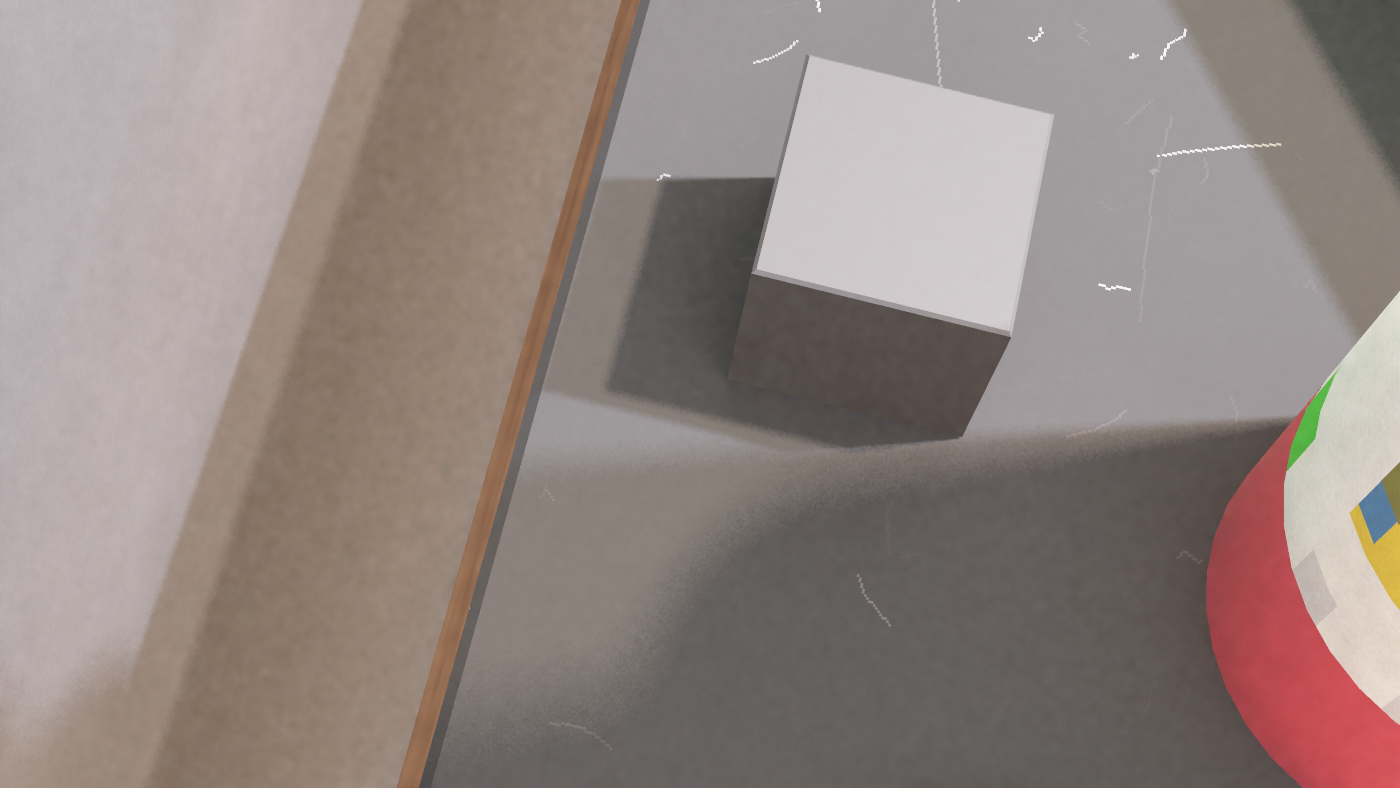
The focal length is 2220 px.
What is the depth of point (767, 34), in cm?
40.3
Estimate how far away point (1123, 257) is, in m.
0.39
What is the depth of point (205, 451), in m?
0.46
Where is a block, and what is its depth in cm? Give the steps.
Position in the image: (892, 246)
Opposite edges: (855, 410), (935, 86)
Span in pixels = sqrt((935 - 855)^2 + (410 - 86)^2) = 334 px
Actual span ≈ 5.6 cm
Depth = focal length * actual span / span in pixels = 2220 * 5.6 / 334 = 37.2 cm
